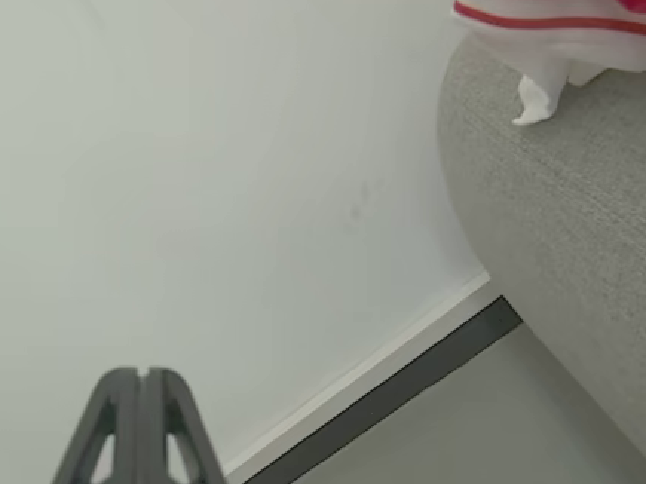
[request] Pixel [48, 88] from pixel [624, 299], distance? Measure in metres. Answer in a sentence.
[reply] The actual distance between pixel [48, 88] and pixel [624, 299] is close to 0.402 metres.
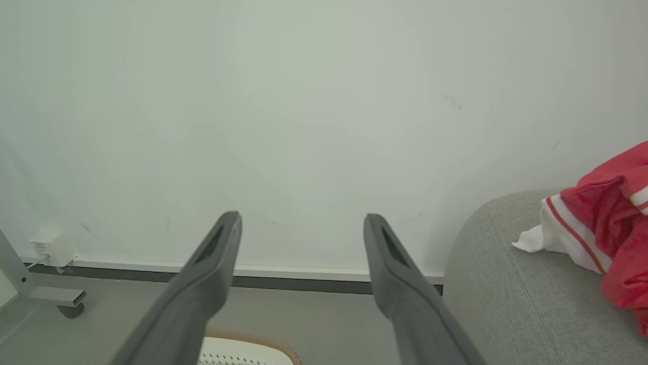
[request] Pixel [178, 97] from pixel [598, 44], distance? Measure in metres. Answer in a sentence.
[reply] The actual distance between pixel [178, 97] and pixel [598, 44] is close to 0.674 metres.
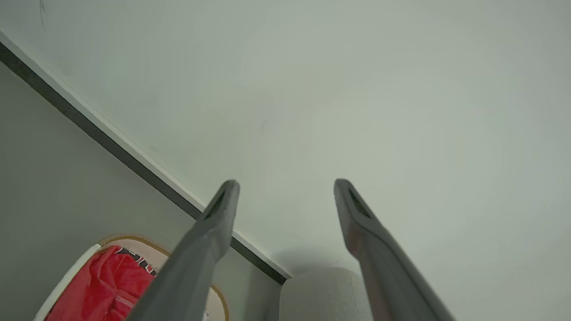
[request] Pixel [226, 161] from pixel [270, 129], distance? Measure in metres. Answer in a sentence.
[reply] The actual distance between pixel [226, 161] and pixel [270, 129] is close to 0.149 metres.
